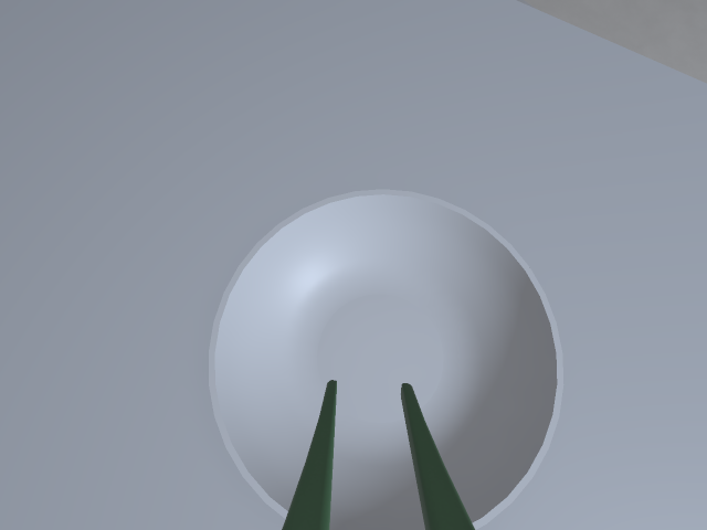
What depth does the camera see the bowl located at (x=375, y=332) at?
23.9 cm.
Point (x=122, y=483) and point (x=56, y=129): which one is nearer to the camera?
Point (x=122, y=483).
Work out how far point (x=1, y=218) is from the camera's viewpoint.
25.6 cm.
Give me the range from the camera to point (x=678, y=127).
27.9 cm.
